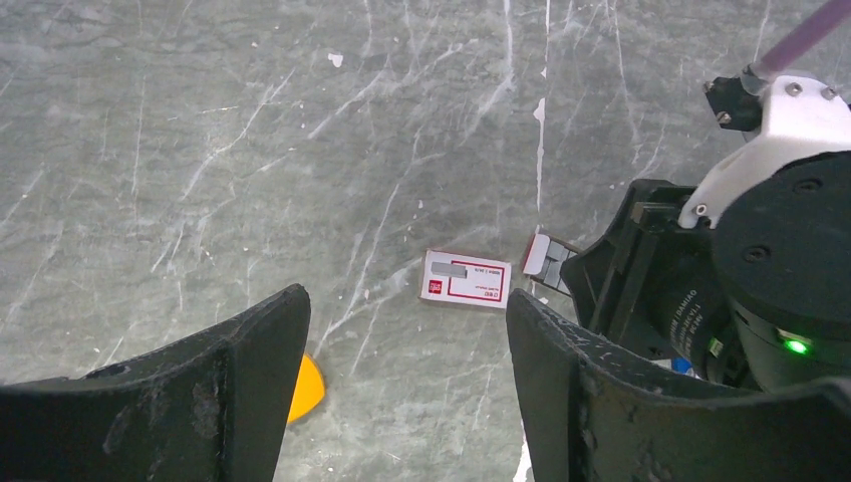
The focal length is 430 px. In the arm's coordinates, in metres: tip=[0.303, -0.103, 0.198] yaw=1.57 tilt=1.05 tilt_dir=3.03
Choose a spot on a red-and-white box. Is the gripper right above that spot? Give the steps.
Red-and-white box: pixel (465, 280)
Spot straight below the gripper: (367, 302)
Offset right in the image: about 0.073 m
Offset up in the image: about 0.018 m
Image right, in the arm's axes = (cos(yaw), sin(yaw)) = (cos(1.57), sin(1.57)) = (0.001, 1.000)
Image up, in the arm's axes = (-sin(yaw), cos(yaw)) = (-1.000, 0.001)
Move = offset right * image right + offset up * image up = 0.073 * (0.001, 1.000) + 0.018 * (-1.000, 0.001) = (-0.018, 0.073) m
Goal = tip + move = (0.303, -0.103) + (-0.018, 0.073) = (0.285, -0.030) m
Length of the move = sqrt((-0.018)^2 + 0.073^2) = 0.075 m
Lined up (within 0.02 m)? 0.075 >= 0.02, so no
